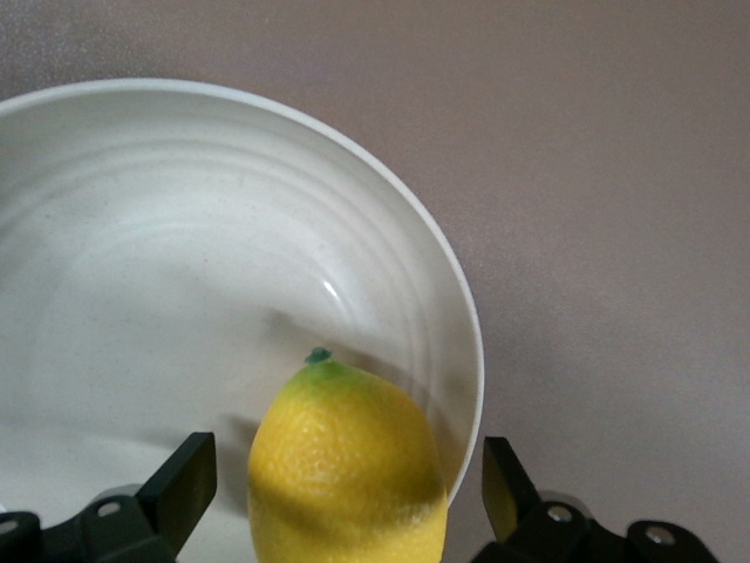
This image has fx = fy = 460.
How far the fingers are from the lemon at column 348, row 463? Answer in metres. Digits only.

0.048

